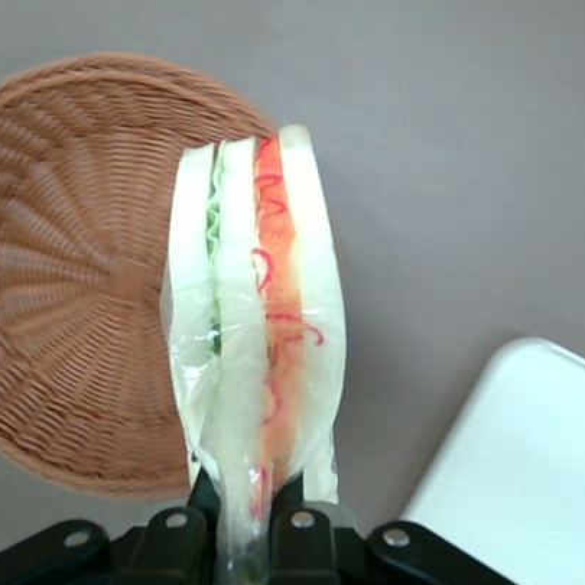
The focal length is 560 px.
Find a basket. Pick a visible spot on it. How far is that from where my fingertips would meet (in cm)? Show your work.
Where the fingertips would meet: pixel (257, 475), depth ~ 16.3 cm
Basket: pixel (39, 230), depth ~ 40.3 cm
Ahead = object depth - fingertip depth = 40.3 - 16.3 = 24.0 cm
Right of the fingertips ~ -17.5 cm
Down from the fingertips ~ -10.0 cm
Straight-line distance = sqrt(ahead**2 + right**2 + down**2) = sqrt(24.0**2 + (-17.5)**2 + (-10.0)**2) = 31.3 cm
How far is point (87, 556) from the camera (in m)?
0.10
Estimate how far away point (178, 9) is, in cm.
39.0
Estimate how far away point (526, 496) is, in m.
0.42
